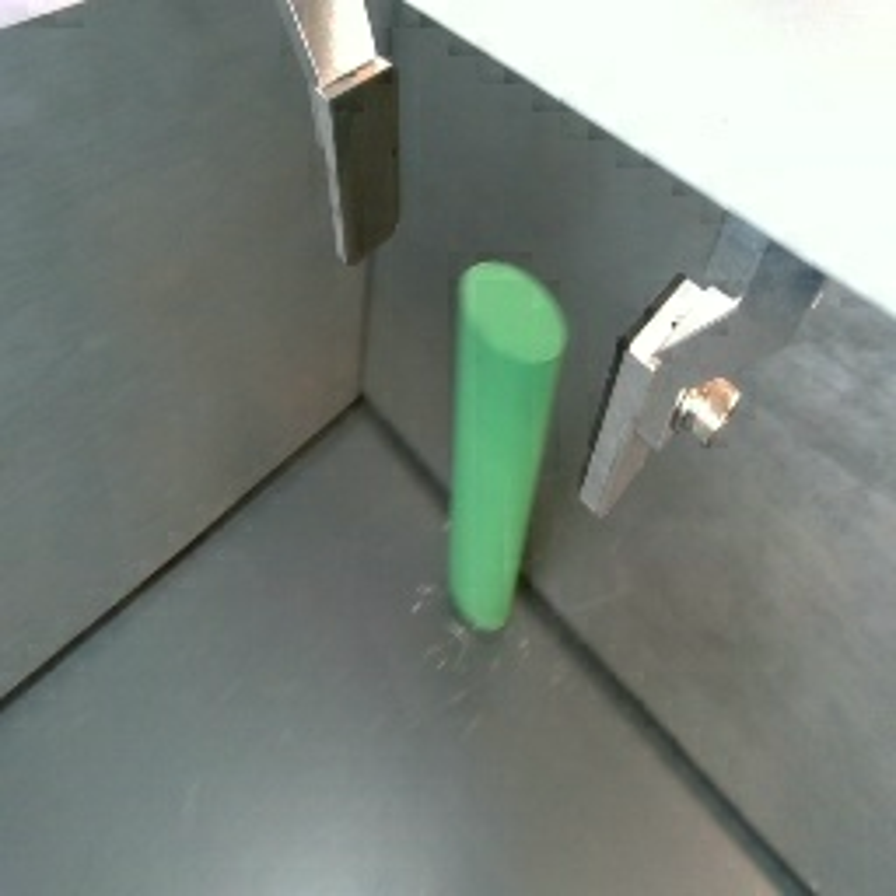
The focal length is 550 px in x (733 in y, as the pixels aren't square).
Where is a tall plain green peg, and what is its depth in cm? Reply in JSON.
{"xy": [502, 439], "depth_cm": 20.2}
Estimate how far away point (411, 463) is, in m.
0.346
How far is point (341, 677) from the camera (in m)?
0.281
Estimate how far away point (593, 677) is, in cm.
28.3
